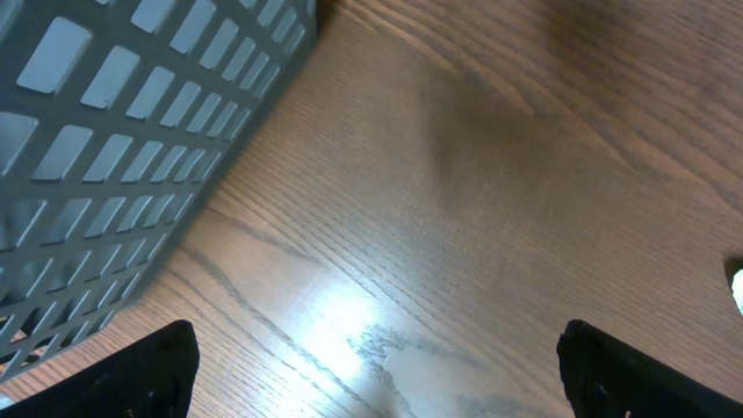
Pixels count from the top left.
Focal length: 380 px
What's the distance to the grey plastic lattice basket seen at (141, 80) from the camera position (millimeters)?
It's roughly 160 mm from the lens.

Please say if the grey plastic lattice basket is on the left or right of the tool.
Confirmed: left.

To center the gripper's aim on the grey plastic lattice basket, which vertical direction in the camera picture?
The answer is up.

